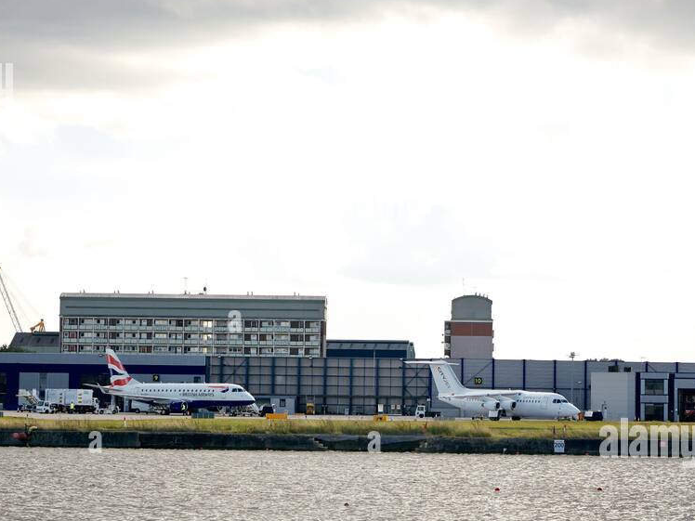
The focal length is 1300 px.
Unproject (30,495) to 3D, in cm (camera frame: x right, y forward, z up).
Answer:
(-1835, 7558, -1360)

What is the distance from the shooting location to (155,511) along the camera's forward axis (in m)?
67.8

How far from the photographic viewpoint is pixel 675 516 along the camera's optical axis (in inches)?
2780

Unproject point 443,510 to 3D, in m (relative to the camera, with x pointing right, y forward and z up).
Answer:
(5.27, 71.07, -13.70)

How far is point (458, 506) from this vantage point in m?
73.2

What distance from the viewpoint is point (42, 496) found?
75.1 m

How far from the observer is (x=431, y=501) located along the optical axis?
76458 mm

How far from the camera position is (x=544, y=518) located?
68.1 m

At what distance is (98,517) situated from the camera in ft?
212

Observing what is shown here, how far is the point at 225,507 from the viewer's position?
231 ft

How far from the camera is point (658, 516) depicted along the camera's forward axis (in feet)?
232
